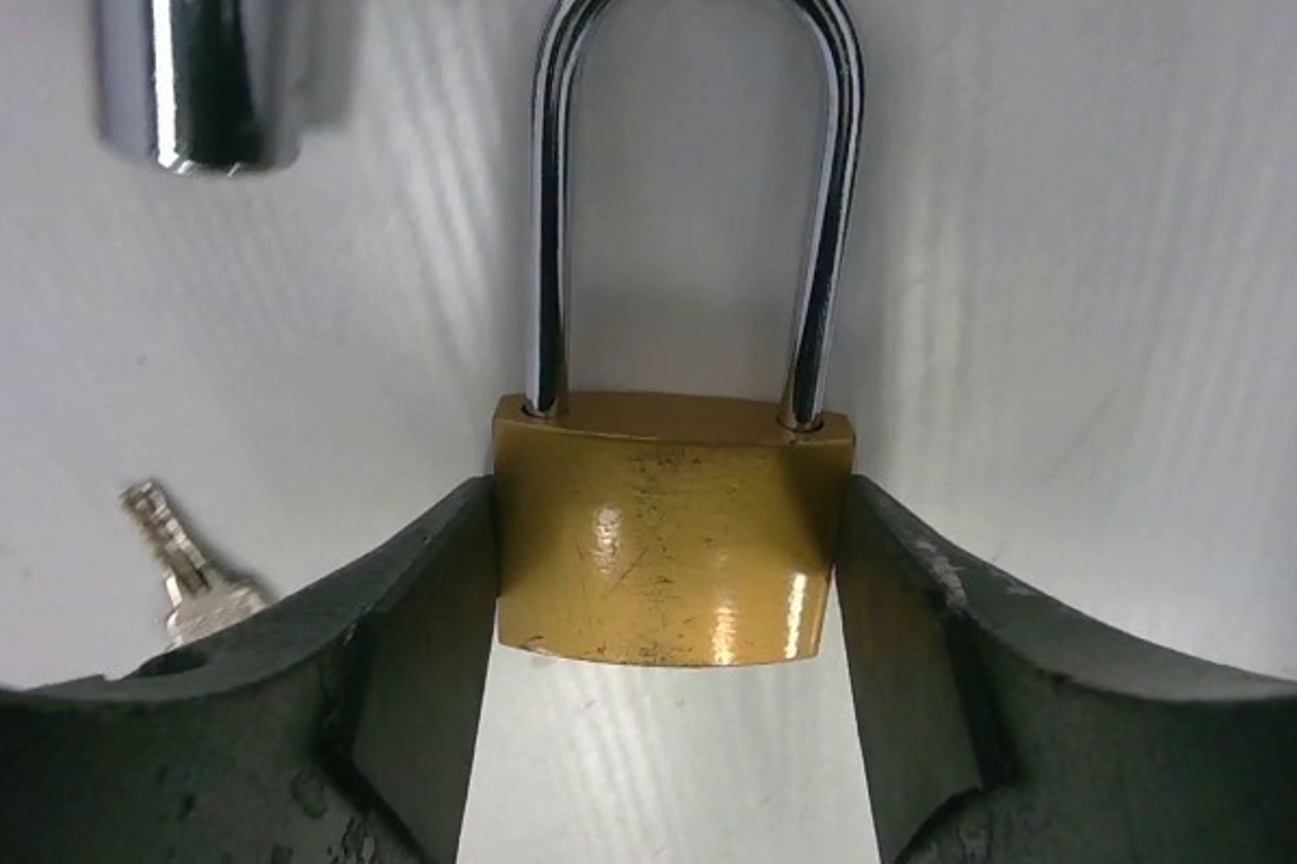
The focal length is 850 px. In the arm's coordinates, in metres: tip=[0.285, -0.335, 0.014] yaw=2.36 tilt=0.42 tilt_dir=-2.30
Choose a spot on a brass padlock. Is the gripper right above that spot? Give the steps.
Brass padlock: pixel (663, 551)
Spot straight below the gripper: (666, 495)
Offset right in the picture ≈ 0.000 m
Offset up in the picture ≈ 0.000 m
Picture right, in the arm's axes = (cos(yaw), sin(yaw)) = (cos(2.36), sin(2.36)) = (-0.710, 0.704)
Picture up, in the arm's axes = (-sin(yaw), cos(yaw)) = (-0.704, -0.710)
Move = offset right × picture right + offset up × picture up = 0.000 × (-0.710, 0.704) + 0.000 × (-0.704, -0.710) = (0.000, 0.000) m
Target = tip + move = (0.285, -0.335) + (0.000, 0.000) = (0.285, -0.335) m
Length of the move = √(0.000² + 0.000²) = 0.000 m
Lined up (within 0.02 m)? 0.000 < 0.02, so yes
